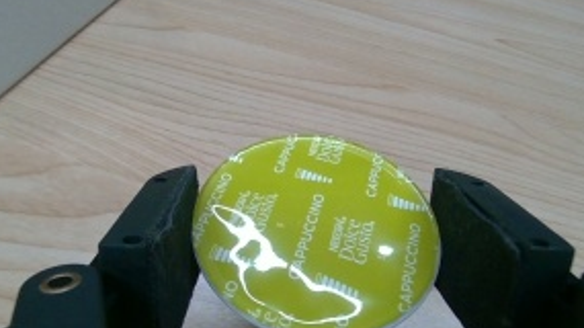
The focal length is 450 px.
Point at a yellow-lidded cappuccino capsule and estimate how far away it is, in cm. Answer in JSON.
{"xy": [316, 232], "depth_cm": 8.9}
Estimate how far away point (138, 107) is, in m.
0.188
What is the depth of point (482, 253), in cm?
8.0
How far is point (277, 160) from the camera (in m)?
0.098
